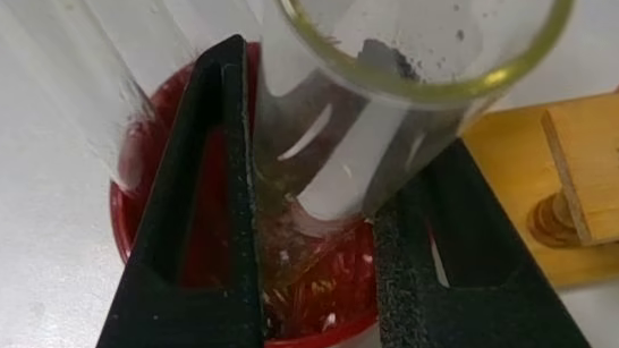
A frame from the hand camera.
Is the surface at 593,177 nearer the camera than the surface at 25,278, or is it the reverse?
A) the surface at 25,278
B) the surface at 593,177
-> B
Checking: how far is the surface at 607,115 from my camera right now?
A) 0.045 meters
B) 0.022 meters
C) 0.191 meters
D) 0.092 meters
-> C
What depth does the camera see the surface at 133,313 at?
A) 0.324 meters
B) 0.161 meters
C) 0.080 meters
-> C
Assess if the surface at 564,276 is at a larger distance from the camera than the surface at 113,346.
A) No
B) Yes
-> B
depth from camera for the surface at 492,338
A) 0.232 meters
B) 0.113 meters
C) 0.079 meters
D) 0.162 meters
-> C
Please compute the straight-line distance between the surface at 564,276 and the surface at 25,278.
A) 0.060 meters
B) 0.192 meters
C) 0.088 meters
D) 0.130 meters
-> B
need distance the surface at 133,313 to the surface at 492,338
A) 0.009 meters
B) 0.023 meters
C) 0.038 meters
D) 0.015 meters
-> C
